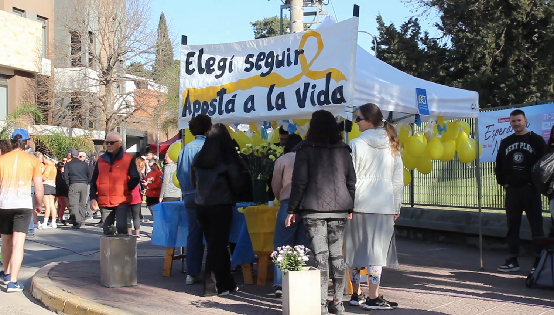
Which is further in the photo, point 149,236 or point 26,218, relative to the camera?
point 149,236

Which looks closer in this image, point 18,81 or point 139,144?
point 18,81

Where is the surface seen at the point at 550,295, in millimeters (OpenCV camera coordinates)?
(2940, 1489, 6414)

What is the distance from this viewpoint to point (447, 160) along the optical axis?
8.48 metres

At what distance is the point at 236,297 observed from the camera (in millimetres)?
6434

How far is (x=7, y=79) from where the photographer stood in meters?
27.9

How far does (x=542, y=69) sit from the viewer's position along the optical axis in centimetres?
2744

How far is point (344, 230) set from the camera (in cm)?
554

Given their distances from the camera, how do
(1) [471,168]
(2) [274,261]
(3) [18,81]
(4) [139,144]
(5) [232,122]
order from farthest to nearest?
(4) [139,144]
(3) [18,81]
(1) [471,168]
(5) [232,122]
(2) [274,261]

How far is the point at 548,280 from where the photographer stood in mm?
6582

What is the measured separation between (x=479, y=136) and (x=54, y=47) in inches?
979

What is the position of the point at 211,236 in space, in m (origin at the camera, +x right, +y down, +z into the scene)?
(-0.71, 0.84, 6.38)

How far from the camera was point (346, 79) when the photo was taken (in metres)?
6.38

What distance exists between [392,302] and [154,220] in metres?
3.38

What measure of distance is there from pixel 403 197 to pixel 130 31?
2272 centimetres

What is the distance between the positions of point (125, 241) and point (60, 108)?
2621 cm

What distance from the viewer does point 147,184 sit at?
1309 centimetres

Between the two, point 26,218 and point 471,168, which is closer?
point 26,218

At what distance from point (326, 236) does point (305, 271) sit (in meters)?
0.40

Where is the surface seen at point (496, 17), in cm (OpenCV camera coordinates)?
(1028, -653, 2789)

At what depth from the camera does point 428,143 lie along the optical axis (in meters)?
8.19

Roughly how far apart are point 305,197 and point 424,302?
1.86 meters

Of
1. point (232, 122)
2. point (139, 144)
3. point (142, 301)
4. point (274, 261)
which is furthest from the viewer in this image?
point (139, 144)
